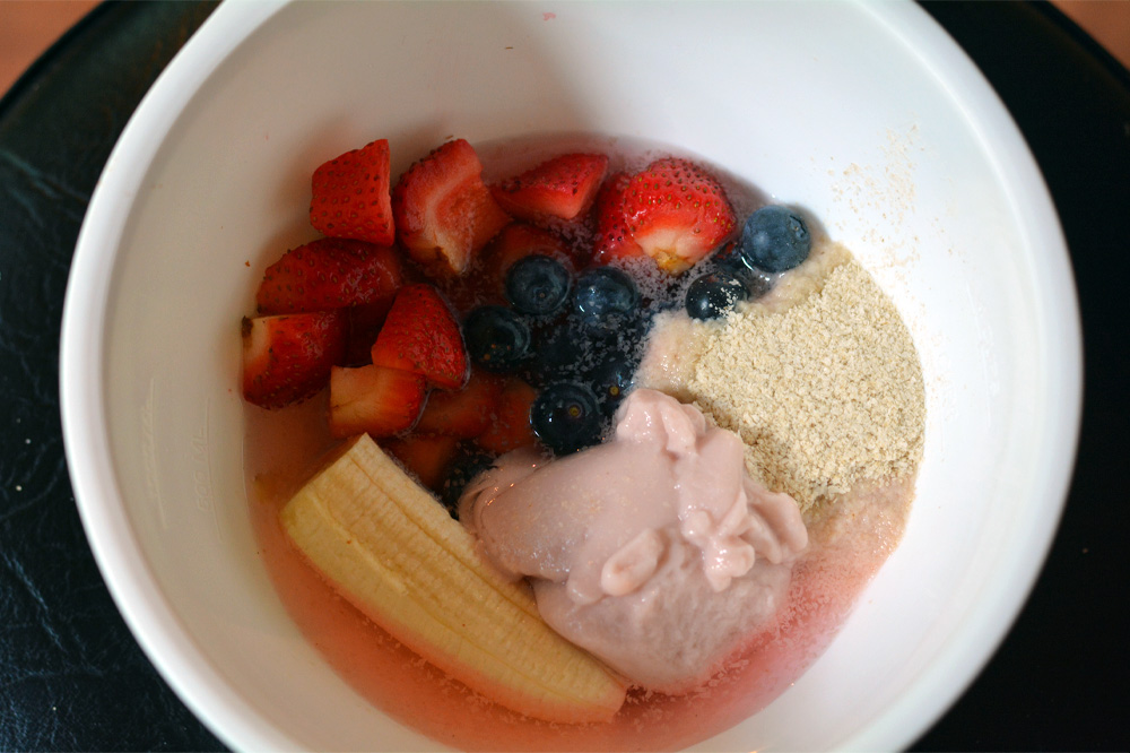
In this image, the depth of the beige powder pile is roughly 24cm.
In the real world, the longest dimension of the red strawberry piece at pixel column 329, row 277 is about 3cm.
The beige powder pile has a width of 5cm.
The span of the pink yogurt scoop from edge to edge is 7cm.
